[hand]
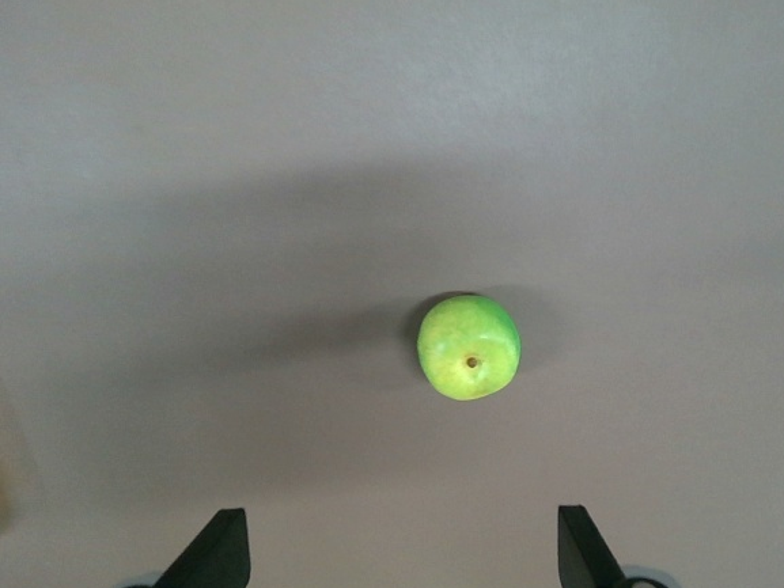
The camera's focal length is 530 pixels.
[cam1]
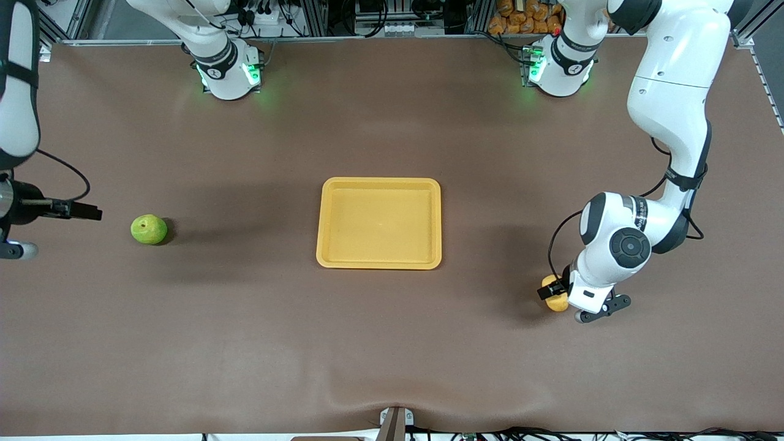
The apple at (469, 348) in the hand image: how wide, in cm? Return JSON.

{"result_cm": 8.1}

